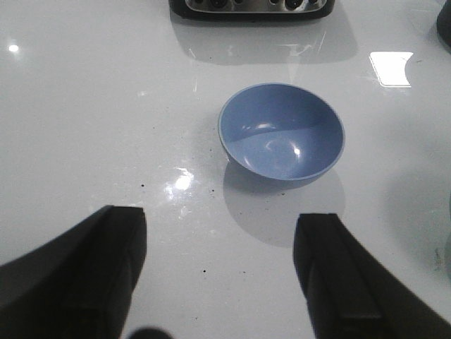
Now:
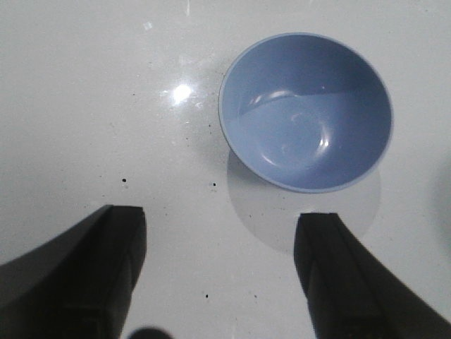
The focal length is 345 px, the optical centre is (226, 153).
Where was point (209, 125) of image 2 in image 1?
[210, 149]
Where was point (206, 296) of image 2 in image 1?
[205, 274]
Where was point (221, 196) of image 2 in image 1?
[218, 199]
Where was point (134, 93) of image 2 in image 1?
[152, 127]
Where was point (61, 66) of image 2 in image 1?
[98, 107]
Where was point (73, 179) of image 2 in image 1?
[102, 185]
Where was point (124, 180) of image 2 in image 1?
[142, 185]
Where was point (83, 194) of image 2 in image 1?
[109, 196]
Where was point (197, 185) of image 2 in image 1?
[199, 191]
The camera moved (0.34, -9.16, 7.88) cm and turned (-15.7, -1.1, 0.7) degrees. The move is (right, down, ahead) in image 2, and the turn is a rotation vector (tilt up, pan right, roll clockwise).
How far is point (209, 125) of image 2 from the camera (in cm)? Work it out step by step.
Match in image 1: (210, 149)
Lens distortion: small
Corrected for the turn = (210, 149) rotated by (15.7, 1.1, -0.7) degrees = (215, 52)
Parallax in y = 52 - 125 = -73 px
Pixels from centre = 52 - 153 = -101 px
Depth = (focal length * move down - pixels from centre * move ahead) / parallax = (345 * (-9.16) - (-101) * 7.88) / (-73) = (-3160.2 - (-795.88)) / (-73) = -2364.32 / (-73) = 32.4 cm
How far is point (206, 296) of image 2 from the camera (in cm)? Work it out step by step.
Match in image 1: (205, 274)
Lens distortion: small
Corrected for the turn = (205, 274) rotated by (15.7, 1.1, -0.7) degrees = (213, 175)
Parallax in y = 175 - 296 = -121 px
Pixels from centre = 175 - 153 = 22 px
Depth = (focal length * move down - pixels from centre * move ahead) / parallax = (345 * (-9.16) - 22 * 7.88) / (-121) = (-3160.2 - 173.36) / (-121) = -3333.56 / (-121) = 27.6 cm
